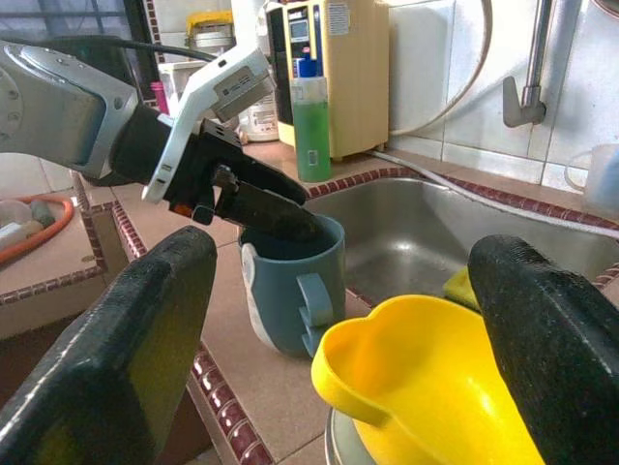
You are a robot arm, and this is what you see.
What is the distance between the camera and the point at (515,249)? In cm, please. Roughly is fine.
Roughly 9 centimetres

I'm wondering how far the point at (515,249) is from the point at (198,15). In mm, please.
Roughly 1165 millimetres

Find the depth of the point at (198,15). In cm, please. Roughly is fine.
Roughly 104 centimetres

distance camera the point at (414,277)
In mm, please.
Roughly 679 millimetres

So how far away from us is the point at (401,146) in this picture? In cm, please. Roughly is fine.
Roughly 82 centimetres

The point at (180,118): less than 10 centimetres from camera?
No

